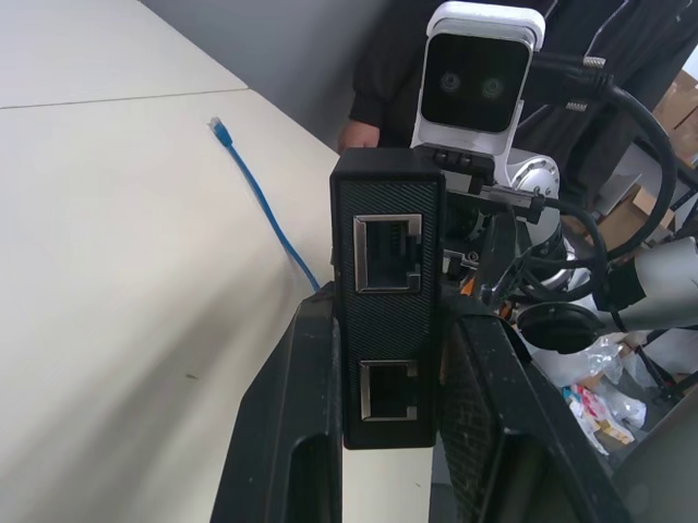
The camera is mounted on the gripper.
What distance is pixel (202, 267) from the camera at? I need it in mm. 288 mm.
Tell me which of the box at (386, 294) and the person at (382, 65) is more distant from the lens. The person.
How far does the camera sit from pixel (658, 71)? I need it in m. 0.81 m.
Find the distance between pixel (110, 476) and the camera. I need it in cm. 17 cm.
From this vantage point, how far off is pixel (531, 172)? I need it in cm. 28 cm.
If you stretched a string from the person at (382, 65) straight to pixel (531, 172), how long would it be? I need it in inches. 24 in.
